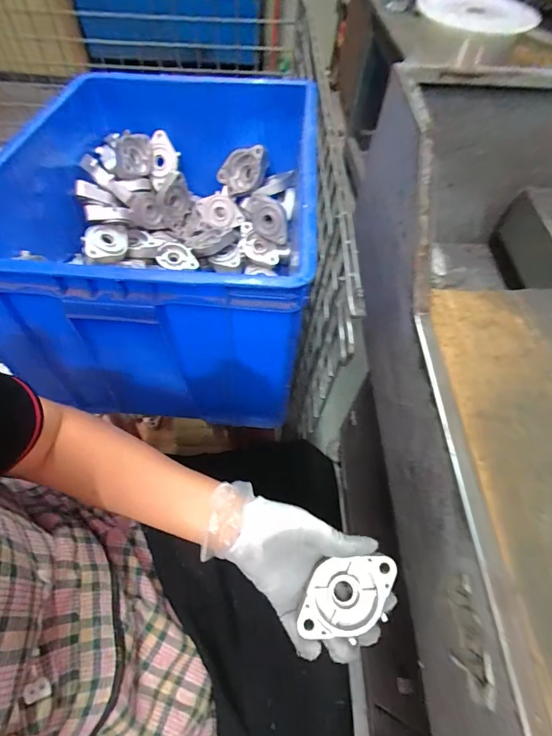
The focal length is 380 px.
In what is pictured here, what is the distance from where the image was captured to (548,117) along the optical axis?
0.556 metres

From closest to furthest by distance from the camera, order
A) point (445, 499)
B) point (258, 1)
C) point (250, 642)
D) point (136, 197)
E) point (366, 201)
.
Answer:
point (445, 499) < point (250, 642) < point (366, 201) < point (136, 197) < point (258, 1)

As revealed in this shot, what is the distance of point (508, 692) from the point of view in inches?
9.12

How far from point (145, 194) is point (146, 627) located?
68.9 centimetres

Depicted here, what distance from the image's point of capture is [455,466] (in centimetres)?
30.7

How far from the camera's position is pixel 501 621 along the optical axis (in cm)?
25.0

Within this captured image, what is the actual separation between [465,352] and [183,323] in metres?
0.303

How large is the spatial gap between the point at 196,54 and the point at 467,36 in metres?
0.745

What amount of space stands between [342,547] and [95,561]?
0.251 m

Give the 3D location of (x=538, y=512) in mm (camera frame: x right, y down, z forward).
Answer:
(209, 117, 310)

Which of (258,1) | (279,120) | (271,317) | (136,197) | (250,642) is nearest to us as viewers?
(271,317)

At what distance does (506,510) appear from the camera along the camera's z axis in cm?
30.8

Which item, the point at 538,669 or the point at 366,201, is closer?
the point at 538,669

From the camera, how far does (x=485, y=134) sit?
1.863 feet

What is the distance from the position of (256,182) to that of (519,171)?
1.408 ft

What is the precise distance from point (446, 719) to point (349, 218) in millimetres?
478

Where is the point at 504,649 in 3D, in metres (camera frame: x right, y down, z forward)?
(0.145, 0.181, 0.242)

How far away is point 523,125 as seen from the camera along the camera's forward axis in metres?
0.561

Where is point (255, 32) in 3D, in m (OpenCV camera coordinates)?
(-0.058, -0.847, 1.014)

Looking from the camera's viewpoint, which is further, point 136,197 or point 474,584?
point 136,197

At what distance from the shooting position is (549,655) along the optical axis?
0.818 ft

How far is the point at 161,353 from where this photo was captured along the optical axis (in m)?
0.474

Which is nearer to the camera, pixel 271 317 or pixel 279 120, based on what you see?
pixel 271 317
